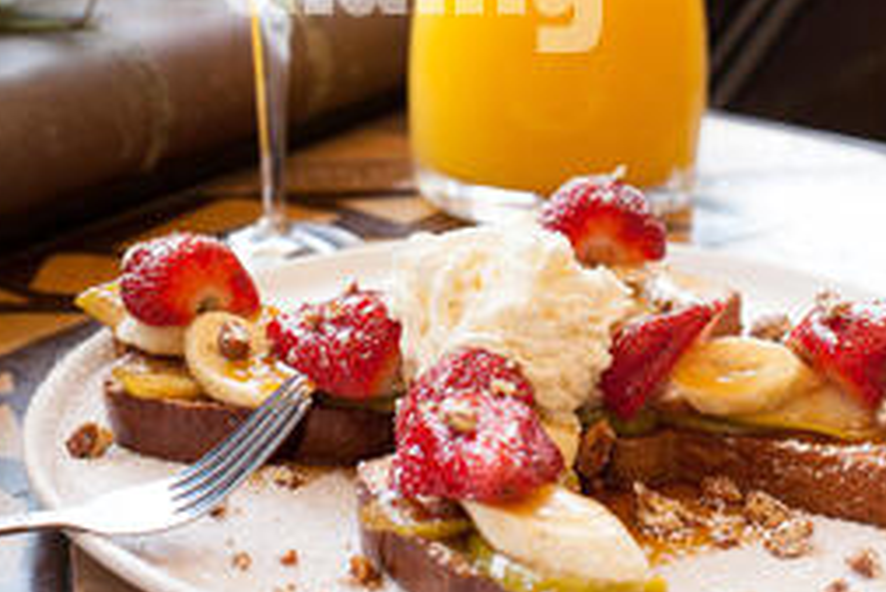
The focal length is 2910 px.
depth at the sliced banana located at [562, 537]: 68cm
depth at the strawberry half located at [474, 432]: 71cm
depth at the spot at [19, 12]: 104cm
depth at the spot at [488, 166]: 97cm
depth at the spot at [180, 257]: 80cm
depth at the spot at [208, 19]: 105cm
